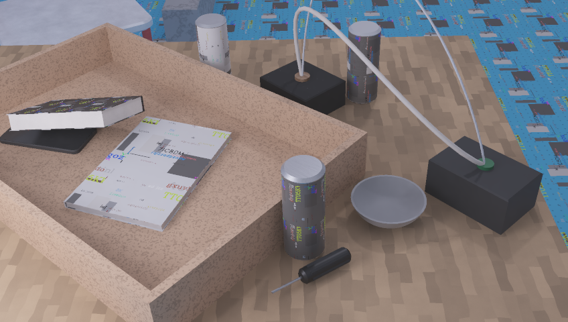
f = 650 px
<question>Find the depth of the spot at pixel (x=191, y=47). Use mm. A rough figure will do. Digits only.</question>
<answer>1307</answer>
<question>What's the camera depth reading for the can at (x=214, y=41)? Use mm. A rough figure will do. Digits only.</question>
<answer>1092</answer>
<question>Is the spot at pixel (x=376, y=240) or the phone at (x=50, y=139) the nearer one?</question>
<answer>spot at pixel (x=376, y=240)</answer>
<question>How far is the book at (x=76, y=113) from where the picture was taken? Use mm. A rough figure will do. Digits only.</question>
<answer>963</answer>
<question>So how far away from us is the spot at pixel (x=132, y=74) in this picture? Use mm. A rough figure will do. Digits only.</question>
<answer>1220</answer>
